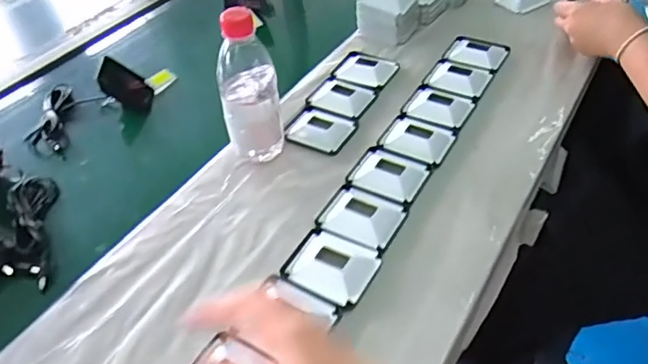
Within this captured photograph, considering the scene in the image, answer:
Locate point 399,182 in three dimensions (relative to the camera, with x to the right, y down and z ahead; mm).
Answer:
(81, 0, 560)

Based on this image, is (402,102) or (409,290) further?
(402,102)

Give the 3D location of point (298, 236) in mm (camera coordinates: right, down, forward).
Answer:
(-25, 55, 530)

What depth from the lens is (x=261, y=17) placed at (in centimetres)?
91.1

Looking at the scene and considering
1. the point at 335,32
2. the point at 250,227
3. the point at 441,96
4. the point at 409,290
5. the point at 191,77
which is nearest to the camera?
the point at 409,290

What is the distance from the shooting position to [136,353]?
1.494ft

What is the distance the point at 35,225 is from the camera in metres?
0.570

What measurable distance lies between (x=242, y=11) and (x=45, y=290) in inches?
13.44

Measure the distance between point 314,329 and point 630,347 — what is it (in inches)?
30.51

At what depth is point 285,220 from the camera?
55.0 cm

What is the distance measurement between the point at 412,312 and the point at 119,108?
21.15 inches

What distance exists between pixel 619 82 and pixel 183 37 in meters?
0.670

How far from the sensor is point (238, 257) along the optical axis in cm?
52.1

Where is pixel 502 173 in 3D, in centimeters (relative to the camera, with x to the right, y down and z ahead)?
(19.5, -0.9, 56.9)

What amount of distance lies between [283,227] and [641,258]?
53.7cm

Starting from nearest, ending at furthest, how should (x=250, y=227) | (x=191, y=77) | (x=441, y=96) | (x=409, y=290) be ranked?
(x=409, y=290), (x=250, y=227), (x=441, y=96), (x=191, y=77)

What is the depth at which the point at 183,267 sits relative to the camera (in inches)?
20.39

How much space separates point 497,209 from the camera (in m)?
0.539

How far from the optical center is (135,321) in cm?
47.9

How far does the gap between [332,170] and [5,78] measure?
1.940 ft

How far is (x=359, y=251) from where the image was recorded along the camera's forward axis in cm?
49.6

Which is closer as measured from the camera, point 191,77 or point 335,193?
point 335,193

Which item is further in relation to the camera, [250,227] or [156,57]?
[156,57]
